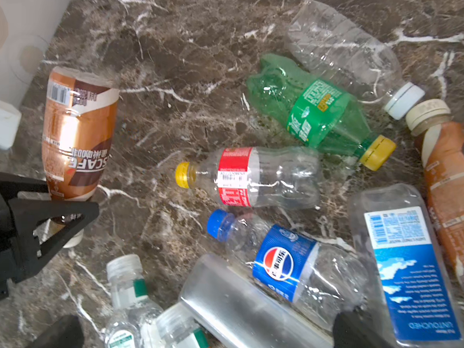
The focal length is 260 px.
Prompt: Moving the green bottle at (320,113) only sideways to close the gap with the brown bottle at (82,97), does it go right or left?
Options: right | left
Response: left

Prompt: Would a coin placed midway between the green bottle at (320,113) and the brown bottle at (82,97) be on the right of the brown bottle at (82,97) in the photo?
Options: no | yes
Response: yes

